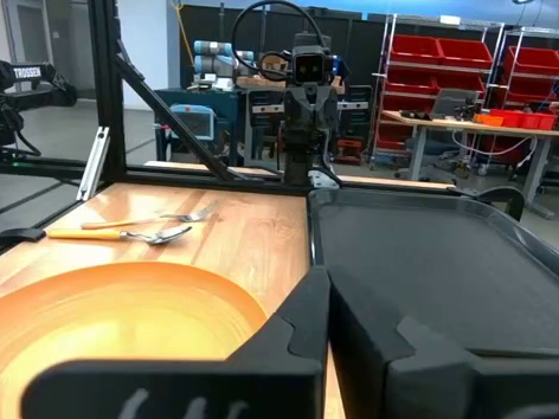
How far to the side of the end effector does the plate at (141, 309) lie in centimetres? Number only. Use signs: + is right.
-15.2
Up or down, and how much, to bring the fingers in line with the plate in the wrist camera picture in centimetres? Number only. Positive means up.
-16.0
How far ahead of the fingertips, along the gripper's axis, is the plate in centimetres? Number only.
21.9
